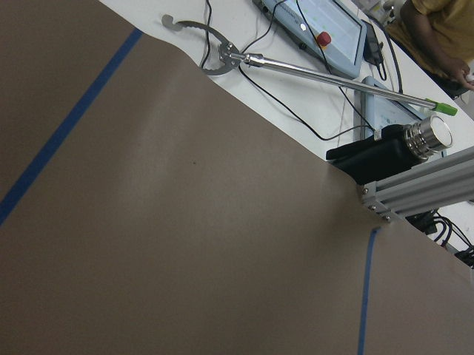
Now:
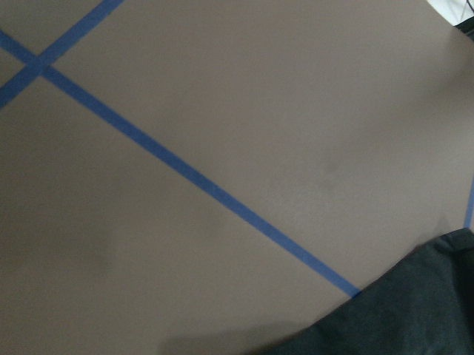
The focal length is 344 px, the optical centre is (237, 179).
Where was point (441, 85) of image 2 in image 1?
[321, 239]
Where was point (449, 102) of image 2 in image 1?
[330, 255]
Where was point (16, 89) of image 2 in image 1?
out of view
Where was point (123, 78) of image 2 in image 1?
out of view
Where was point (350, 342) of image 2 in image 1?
out of view
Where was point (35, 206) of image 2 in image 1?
out of view
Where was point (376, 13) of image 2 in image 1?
[249, 187]
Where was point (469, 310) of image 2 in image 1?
out of view
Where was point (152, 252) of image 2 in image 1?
out of view
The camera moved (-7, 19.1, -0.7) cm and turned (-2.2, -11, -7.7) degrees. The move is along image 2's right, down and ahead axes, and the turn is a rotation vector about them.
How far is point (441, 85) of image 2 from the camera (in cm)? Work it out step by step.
Same point in image 1: (321, 239)
Lens distortion: small
Without the rotation = (321, 239) rotated by (2.2, 11, 7.7) degrees = (386, 245)
Disparity in y = 245 − 85 = 160 px
Pixels from centre = 245 − 179 = 66 px
Depth = (focal length × move down − pixels from centre × move ahead) / disparity = (344 × 19.1 − 66 × (-0.7)) / 160 = (6570.4 − (-46.2)) / 160 = 6616.6 / 160 = 41.4 cm
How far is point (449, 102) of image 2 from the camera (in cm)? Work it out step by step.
Same point in image 1: (330, 255)
Lens distortion: small
Without the rotation = (330, 255) rotated by (2.2, 11, 7.7) degrees = (393, 263)
Disparity in y = 263 − 102 = 161 px
Pixels from centre = 263 − 179 = 84 px
Depth = (focal length × move down − pixels from centre × move ahead) / disparity = (344 × 19.1 − 84 × (-0.7)) / 161 = (6570.4 − (-58.8)) / 161 = 6629.2 / 161 = 41.2 cm
